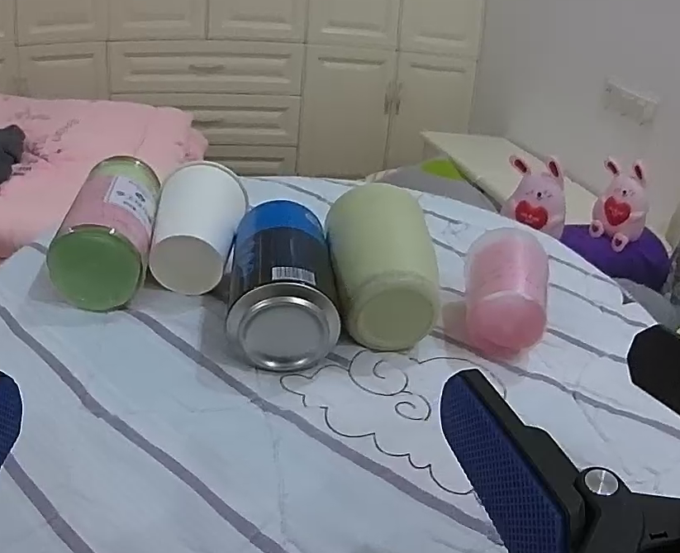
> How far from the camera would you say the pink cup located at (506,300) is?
31 centimetres
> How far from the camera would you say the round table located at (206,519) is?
20 centimetres
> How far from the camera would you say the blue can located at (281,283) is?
27 centimetres
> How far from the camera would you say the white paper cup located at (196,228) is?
33 centimetres
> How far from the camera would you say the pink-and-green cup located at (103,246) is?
29 centimetres
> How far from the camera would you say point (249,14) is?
177 centimetres
